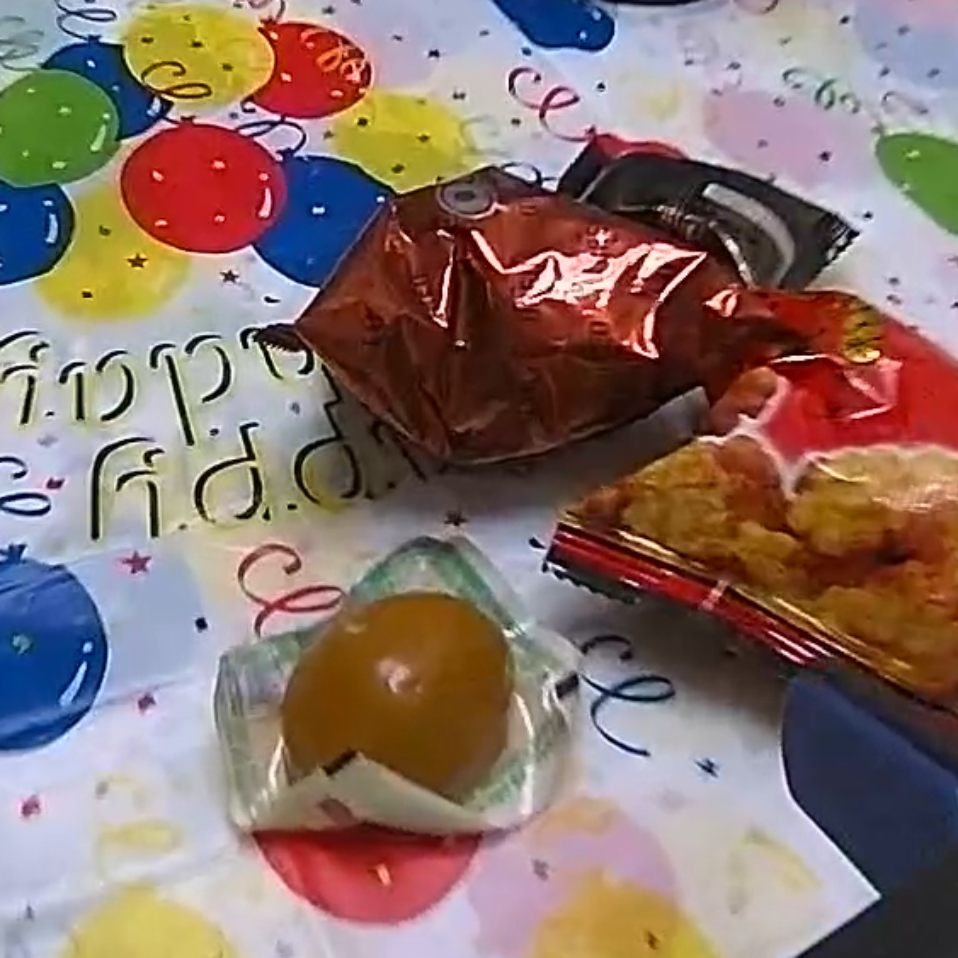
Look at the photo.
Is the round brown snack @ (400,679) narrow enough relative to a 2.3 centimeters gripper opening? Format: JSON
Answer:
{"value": false}
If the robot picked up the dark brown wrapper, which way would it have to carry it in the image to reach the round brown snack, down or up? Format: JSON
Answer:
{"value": "down"}
